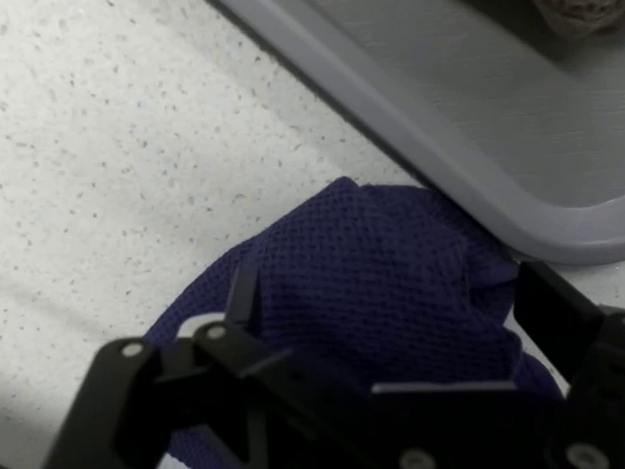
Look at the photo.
Question: How far is the spot at column 332, row 63 from me, looking through this camera?
(a) 2.5 centimeters
(b) 4.8 centimeters
(c) 16.9 centimeters
(d) 9.0 centimeters
Answer: c

Question: Is the spot at column 182, row 111 or is the spot at column 549, row 284 the farther one from the camera?
(a) the spot at column 182, row 111
(b) the spot at column 549, row 284
Answer: a

Question: How much distance lies between the spot at column 125, row 77 and the spot at column 182, row 111, point to point?
(a) 4.5 centimeters
(b) 8.0 centimeters
(c) 2.6 centimeters
(d) 14.2 centimeters
Answer: c

